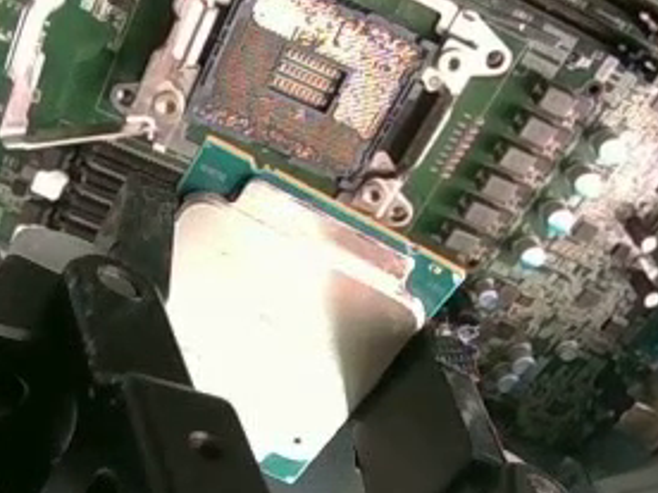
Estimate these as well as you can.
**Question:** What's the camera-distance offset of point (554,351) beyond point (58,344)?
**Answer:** 23.9 cm

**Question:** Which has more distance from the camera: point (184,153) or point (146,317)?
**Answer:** point (184,153)

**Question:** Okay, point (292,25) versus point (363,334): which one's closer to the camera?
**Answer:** point (363,334)

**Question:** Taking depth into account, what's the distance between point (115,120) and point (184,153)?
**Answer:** 2.4 cm

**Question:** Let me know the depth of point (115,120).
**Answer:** 29.1 cm

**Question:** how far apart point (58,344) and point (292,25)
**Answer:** 18.8 cm

